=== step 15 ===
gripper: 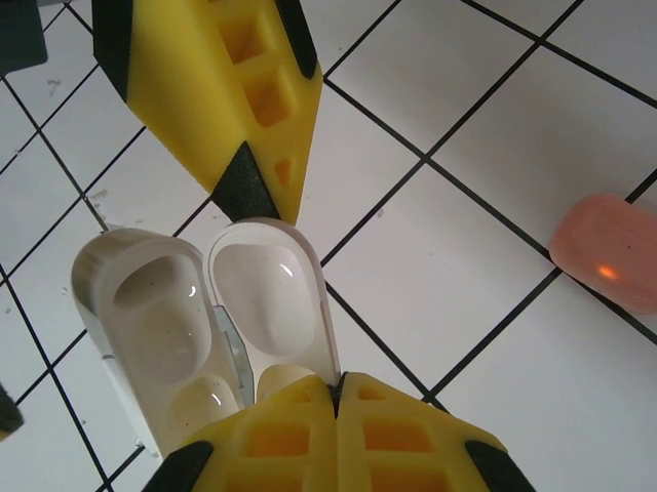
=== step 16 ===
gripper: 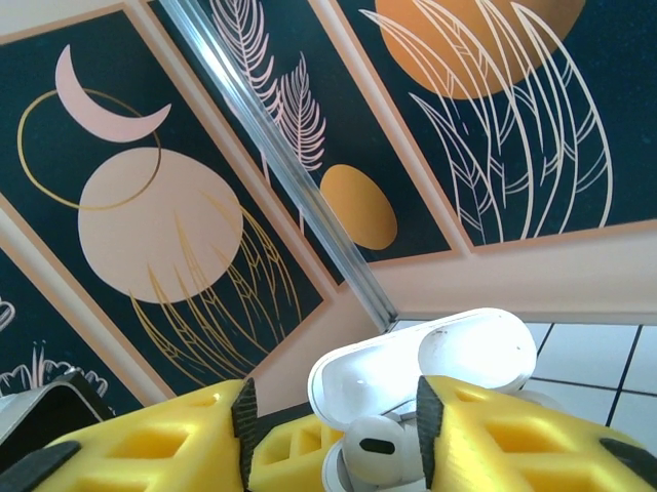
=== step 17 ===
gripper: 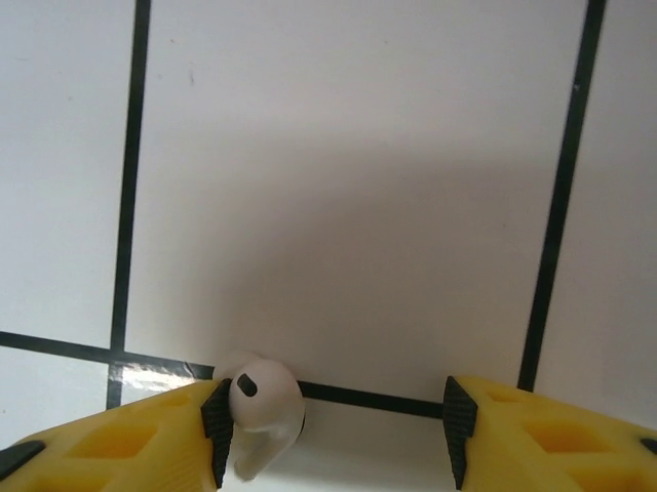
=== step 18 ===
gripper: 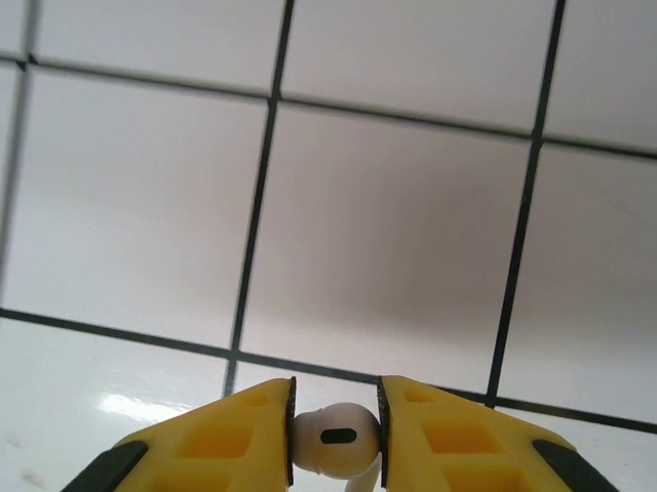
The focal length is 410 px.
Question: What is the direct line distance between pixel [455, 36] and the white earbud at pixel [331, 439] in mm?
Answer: 144 millimetres

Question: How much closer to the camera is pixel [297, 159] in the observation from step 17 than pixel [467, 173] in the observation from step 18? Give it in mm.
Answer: 58 millimetres

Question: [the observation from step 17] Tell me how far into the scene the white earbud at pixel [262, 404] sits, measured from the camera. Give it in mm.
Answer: 89 millimetres

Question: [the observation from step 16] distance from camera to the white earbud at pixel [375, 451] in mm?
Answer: 102 millimetres

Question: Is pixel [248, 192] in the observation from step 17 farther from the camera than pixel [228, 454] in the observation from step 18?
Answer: Yes

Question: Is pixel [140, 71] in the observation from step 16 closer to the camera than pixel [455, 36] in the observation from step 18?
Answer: No

